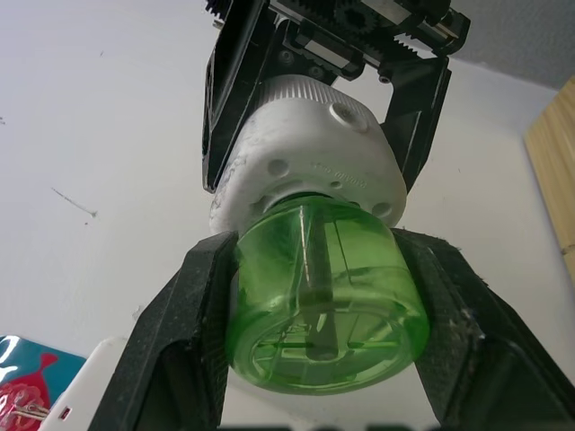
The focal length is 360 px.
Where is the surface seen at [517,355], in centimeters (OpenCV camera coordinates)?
(3.8, 2.3, 5.7)

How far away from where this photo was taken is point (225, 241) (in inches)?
3.24

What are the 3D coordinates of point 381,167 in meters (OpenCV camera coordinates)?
(0.026, -0.013, 0.098)

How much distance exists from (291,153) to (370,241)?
3.1 centimetres

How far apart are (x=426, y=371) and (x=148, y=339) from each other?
56 mm

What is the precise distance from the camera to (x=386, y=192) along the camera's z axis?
0.333 feet

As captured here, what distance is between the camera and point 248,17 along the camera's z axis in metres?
0.114

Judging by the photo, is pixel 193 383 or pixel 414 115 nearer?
pixel 193 383

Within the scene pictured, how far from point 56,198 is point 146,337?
1.109 ft

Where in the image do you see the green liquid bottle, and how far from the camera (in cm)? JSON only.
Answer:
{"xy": [318, 293], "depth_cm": 6.4}

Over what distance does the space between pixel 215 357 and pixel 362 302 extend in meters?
0.029

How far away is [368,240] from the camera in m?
0.075

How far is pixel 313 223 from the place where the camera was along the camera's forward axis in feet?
0.250

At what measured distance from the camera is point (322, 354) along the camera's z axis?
73 mm

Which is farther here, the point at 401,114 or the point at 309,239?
the point at 401,114

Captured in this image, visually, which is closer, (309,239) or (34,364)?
(309,239)

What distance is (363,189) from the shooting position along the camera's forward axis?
99 millimetres

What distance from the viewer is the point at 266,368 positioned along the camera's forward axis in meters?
0.075
